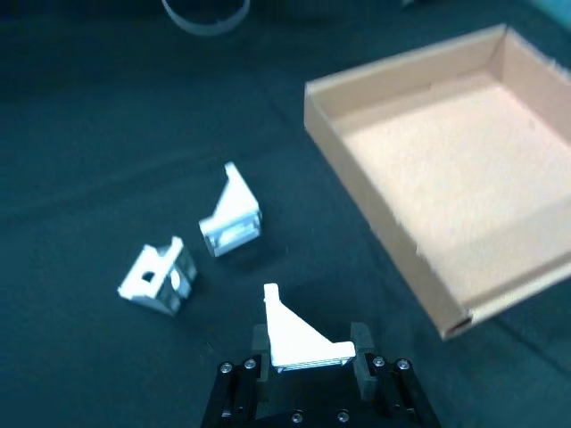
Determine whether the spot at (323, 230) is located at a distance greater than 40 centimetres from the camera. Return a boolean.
false
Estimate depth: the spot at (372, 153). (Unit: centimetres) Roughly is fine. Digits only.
29
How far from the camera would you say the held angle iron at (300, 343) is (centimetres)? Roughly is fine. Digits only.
15
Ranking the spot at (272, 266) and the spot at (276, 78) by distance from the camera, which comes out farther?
spot at (276, 78)
